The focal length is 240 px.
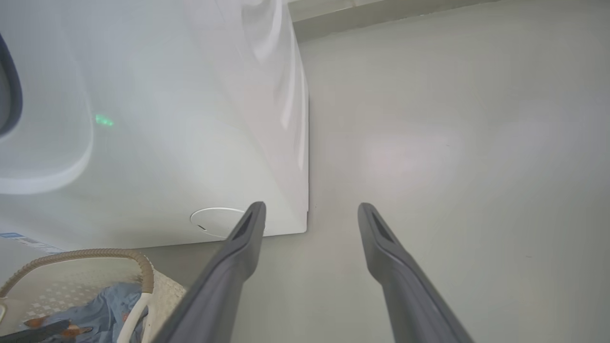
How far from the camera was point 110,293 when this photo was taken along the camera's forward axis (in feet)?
1.076

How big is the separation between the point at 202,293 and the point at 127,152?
0.752 feet

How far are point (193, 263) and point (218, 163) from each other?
252mm

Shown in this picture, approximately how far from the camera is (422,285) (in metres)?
0.067

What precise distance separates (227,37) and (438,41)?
2.288 feet

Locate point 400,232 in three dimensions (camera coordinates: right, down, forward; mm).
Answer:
(153, 69, 373)

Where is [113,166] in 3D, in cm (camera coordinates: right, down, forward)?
(-20.4, -2.4, 24.8)

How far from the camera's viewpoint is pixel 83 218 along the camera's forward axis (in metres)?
0.350

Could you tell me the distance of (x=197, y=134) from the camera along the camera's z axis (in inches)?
8.27

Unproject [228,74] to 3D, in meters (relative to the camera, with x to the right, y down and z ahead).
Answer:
(-0.058, -0.089, 0.182)

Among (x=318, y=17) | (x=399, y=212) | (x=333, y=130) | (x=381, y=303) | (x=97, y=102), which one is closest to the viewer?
(x=97, y=102)

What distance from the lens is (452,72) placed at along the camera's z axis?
55.9cm

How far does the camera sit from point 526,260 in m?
0.314

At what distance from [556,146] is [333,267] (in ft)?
1.470

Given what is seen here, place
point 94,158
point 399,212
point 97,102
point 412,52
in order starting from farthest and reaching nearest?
point 412,52
point 399,212
point 94,158
point 97,102

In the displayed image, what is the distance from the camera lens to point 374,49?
682 millimetres

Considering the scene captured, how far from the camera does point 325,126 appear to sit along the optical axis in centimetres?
54.4

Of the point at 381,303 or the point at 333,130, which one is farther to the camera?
the point at 333,130

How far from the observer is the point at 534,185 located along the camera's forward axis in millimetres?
368

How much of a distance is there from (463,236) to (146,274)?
1.439 ft

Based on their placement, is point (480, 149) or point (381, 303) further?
point (480, 149)

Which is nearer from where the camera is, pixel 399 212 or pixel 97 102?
pixel 97 102

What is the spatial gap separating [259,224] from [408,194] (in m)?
0.368
